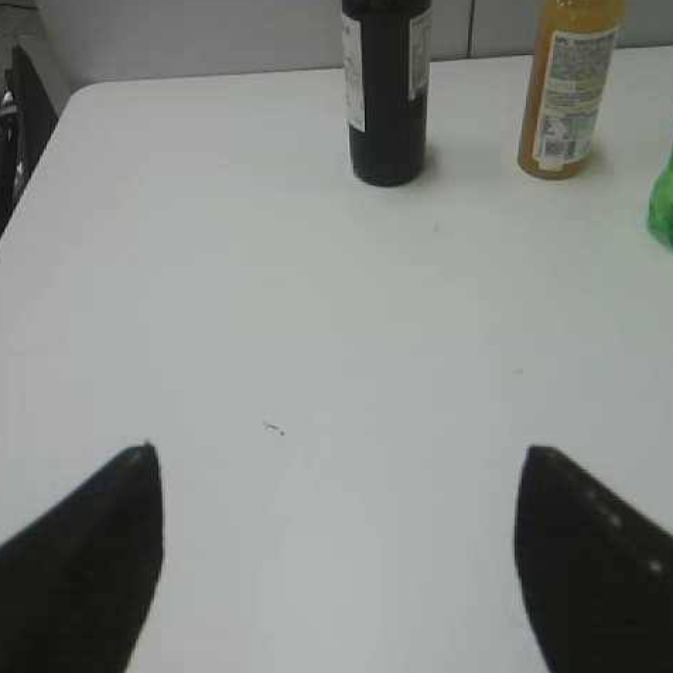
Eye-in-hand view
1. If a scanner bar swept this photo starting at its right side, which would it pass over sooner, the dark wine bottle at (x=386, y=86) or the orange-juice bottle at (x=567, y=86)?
the orange-juice bottle
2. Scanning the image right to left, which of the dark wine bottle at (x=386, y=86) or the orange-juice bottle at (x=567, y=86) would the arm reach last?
the dark wine bottle
